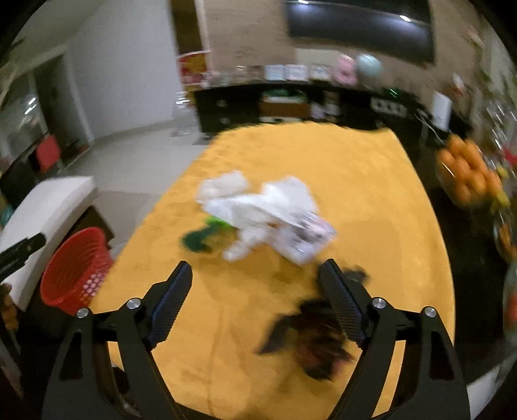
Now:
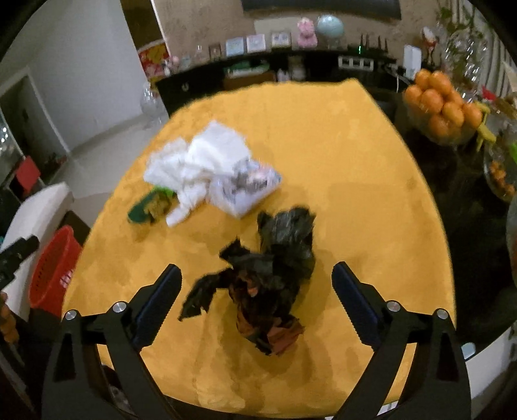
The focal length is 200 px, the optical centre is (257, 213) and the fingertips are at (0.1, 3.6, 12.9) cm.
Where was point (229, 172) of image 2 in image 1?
[293, 221]
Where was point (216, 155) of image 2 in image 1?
[285, 205]
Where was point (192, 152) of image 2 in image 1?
[267, 200]
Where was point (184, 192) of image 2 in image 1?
[247, 232]
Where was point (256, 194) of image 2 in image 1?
[314, 244]
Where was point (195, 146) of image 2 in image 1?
[269, 195]
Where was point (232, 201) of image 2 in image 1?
[295, 249]
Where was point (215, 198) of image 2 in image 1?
[277, 243]
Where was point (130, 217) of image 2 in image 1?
[181, 243]
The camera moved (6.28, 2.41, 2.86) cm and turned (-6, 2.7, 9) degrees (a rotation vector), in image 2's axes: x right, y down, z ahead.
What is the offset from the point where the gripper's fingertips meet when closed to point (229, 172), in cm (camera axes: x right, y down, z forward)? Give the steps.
Same point in image 1: (293, 221)
Lens distortion: small
Corrected for the turn = (293, 221) rotated by (6, -2.7, -9) degrees = (283, 195)
Parallax in x = 283 - 229 = 54 px
Pixels from centre = 283 - 257 = 26 px
Depth = (focal length × move right - pixels from centre × move ahead) / parallax = (200 × 6.28 - 26 × 2.86) / 54 = (1256 - 74.36) / 54 = 1181.64 / 54 = 21.9 cm
Right of the camera = (x - centre x) × depth / focal length = (229 - 257) × 21.9 / 200 = -3.1 cm
Down from the camera = (y - centre y) × depth / focal length = (172 - 213) × 21.9 / 200 = -4.5 cm
Offset = (right, down, depth) - fingertips = (-3.1, -4.5, 21.9) - (0.1, 3.6, 12.9) = (-3.2, -8.1, 9.0) cm
Between the fingers? no
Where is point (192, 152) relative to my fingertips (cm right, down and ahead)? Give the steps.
Same point in image 1: (267, 200)
Lens distortion: too large to triangulate
Estimated depth ≈ 19.5 cm
Right of the camera ≈ -6.8 cm
Down from the camera ≈ -6.4 cm
Offset = (right, down, depth) - fingertips = (-6.8, -6.4, 19.5) - (0.1, 3.6, 12.9) = (-6.9, -10.0, 6.6) cm
Between the fingers? no
